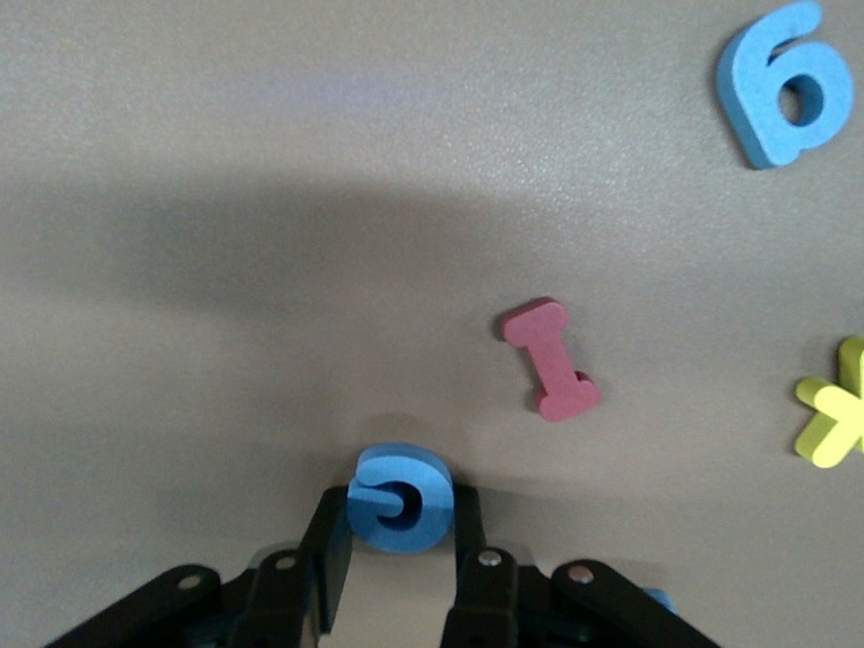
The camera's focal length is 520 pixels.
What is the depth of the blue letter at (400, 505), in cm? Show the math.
True size ~ 3.1 cm
Edge pixels: (400, 444), (400, 554)
Apparent size = 554 - 444 = 110 px
Distance from the camera = focal length * true size / apparent size = 520 * 3.1 / 110 = 14.7 cm
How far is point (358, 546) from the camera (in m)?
0.156
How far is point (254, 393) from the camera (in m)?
0.144
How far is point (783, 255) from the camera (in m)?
0.133
